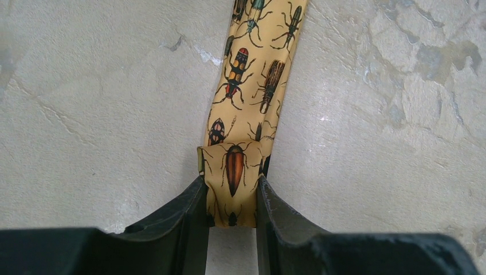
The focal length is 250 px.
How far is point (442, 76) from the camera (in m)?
0.169
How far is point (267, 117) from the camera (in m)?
0.150
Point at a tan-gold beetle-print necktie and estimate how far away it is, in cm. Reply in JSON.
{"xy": [233, 154], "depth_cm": 12.9}
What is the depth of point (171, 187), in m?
0.153
